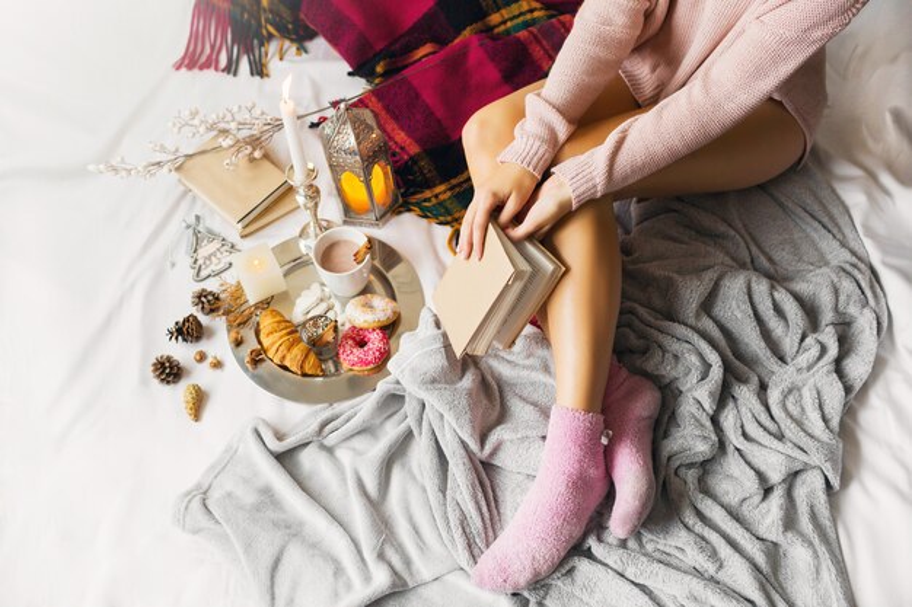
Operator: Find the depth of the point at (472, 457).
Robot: 1.4 m
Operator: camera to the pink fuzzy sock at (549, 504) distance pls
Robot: 1.3 m
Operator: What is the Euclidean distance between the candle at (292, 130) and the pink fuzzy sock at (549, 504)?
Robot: 0.6 m
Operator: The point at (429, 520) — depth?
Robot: 1.3 m
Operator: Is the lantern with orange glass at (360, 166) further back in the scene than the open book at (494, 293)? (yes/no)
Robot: yes
